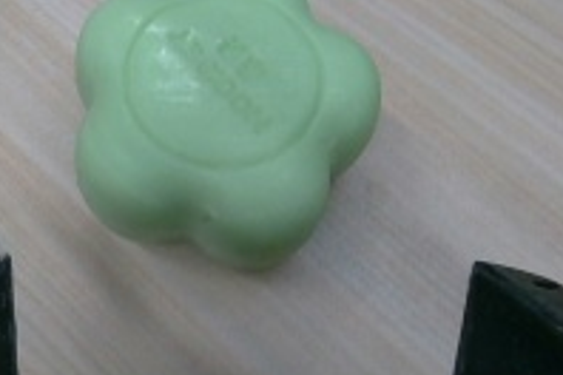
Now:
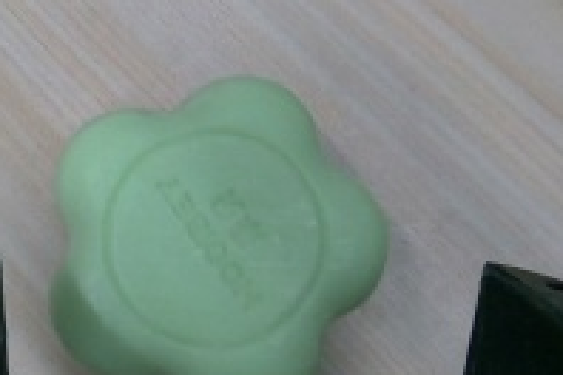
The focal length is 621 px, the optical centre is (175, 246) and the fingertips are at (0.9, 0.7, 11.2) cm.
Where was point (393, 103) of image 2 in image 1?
[376, 14]
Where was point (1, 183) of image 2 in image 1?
[24, 96]
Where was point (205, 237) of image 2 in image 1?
[215, 76]
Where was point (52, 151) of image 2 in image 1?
[70, 69]
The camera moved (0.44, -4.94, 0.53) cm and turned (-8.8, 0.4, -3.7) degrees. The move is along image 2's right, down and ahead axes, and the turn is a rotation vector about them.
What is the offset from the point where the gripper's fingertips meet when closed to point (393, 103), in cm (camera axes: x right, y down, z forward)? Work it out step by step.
In image 1: (376, 14)
Lens distortion: small
With the camera's turn undone = (376, 14) rotated by (8.8, -0.4, 3.7) degrees = (404, -87)
Disparity in y = -87 - 103 = -190 px
Pixels from centre = -87 - 246 = -333 px
Depth = (focal length × move down - pixels from centre × move ahead) / disparity = (621 × (-4.94) - (-333) × 0.53) / (-190) = (-3067.74 - (-176.49)) / (-190) = -2891.25 / (-190) = 15.2 cm
Right of the camera = (x - centre x) × depth / focal length = (393 - 175) × 15.2 / 621 = 5.3 cm
Down from the camera = (y - centre y) × depth / focal length = (103 - 246) × 15.2 / 621 = -3.5 cm
Offset = (right, down, depth) - fingertips = (5.3, -3.5, 15.2) - (0.9, 0.7, 11.2) = (4.4, -4.2, 4.0) cm
Would the fingertips close on that exact spot? no
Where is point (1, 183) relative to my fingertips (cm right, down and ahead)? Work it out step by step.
In image 1: (24, 96)
Lens distortion: small
With the camera's turn undone = (24, 96) rotated by (8.8, -0.4, 3.7) degrees = (25, -20)
Disparity in y = -20 - 183 = -203 px
Pixels from centre = -20 - 246 = -266 px
Depth = (focal length × move down - pixels from centre × move ahead) / disparity = (621 × (-4.94) - (-266) × 0.53) / (-203) = (-3067.74 - (-140.98)) / (-203) = -2926.76 / (-203) = 14.4 cm
Right of the camera = (x - centre x) × depth / focal length = (1 - 175) × 14.4 / 621 = -4.0 cm
Down from the camera = (y - centre y) × depth / focal length = (183 - 246) × 14.4 / 621 = -1.5 cm
Offset = (right, down, depth) - fingertips = (-4.0, -1.5, 14.4) - (0.9, 0.7, 11.2) = (-4.9, -2.2, 3.2) cm
Would the fingertips close on that exact spot? no
